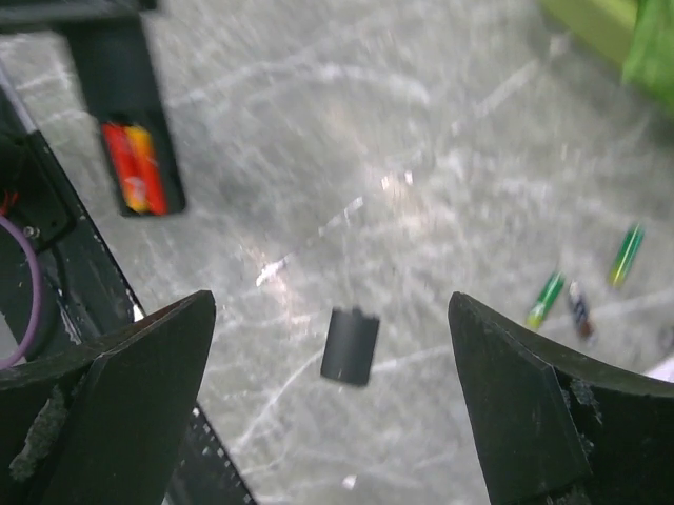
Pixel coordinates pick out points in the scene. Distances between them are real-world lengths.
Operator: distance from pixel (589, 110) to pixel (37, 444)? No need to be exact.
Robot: approx 38 cm
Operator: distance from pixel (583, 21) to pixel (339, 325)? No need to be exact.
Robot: approx 29 cm
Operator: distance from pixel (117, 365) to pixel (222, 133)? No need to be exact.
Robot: approx 33 cm
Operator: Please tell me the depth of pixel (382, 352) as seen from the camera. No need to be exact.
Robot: Around 32 cm.
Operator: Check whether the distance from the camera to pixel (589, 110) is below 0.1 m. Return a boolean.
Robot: false
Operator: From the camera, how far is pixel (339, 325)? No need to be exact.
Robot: Estimated at 33 cm.
